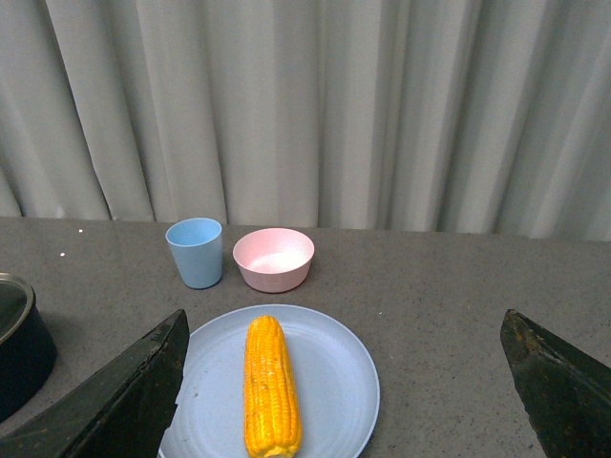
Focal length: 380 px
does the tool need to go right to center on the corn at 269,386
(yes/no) no
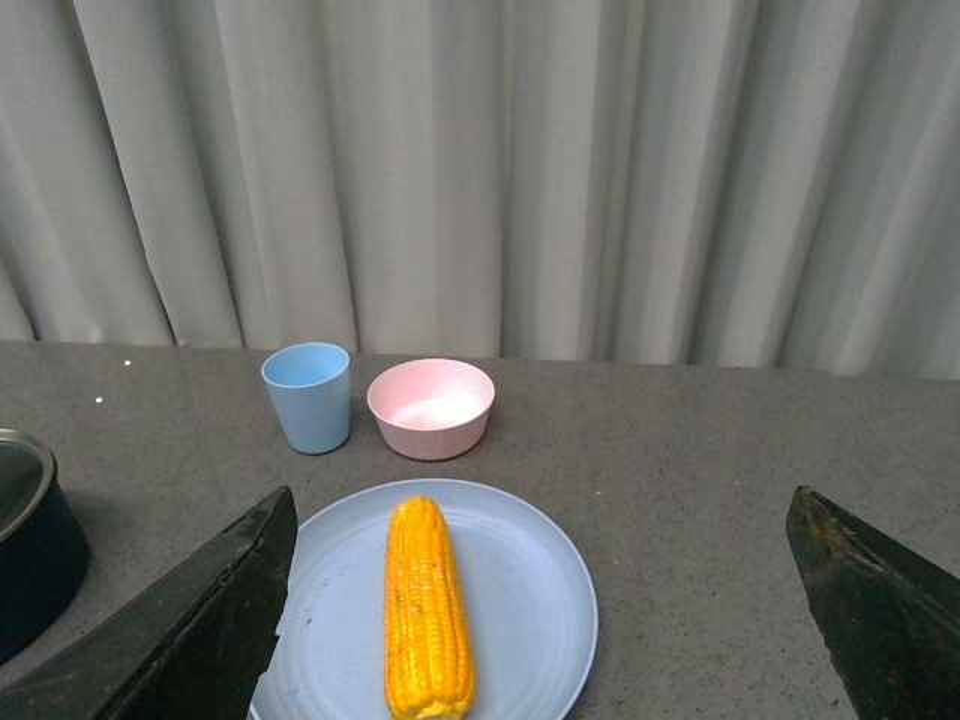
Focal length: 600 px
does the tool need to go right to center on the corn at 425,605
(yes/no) no
